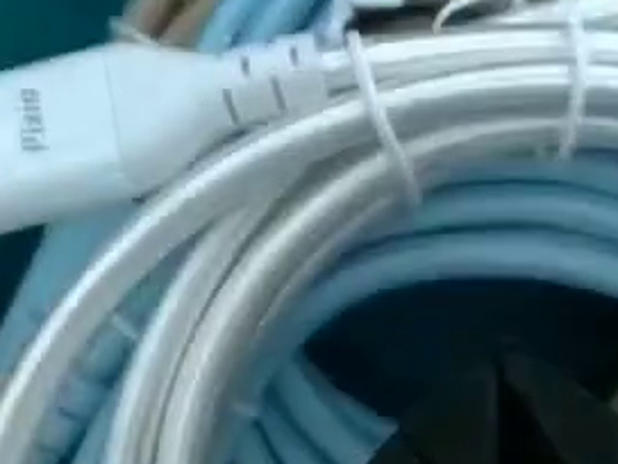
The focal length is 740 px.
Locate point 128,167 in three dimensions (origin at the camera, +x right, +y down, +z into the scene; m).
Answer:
(-0.025, -0.009, 0.107)

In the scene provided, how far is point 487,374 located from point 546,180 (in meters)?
0.04

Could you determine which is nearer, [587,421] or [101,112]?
[587,421]

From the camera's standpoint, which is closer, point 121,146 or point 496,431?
point 496,431

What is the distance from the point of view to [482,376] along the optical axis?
87 mm

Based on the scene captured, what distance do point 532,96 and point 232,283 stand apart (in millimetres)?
51

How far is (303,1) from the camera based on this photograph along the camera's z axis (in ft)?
0.39

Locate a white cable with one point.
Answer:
(598, 130)

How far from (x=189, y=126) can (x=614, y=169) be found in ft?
0.21

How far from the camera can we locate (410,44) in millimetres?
102

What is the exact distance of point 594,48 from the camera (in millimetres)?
97

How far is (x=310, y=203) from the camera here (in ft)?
0.36

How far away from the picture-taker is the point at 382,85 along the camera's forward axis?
0.10 m

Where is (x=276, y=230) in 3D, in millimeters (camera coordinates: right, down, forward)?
(-4, 0, 111)

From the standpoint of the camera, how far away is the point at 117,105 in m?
0.11

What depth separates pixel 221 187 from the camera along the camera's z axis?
0.353 ft

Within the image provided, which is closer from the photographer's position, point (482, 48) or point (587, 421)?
point (587, 421)
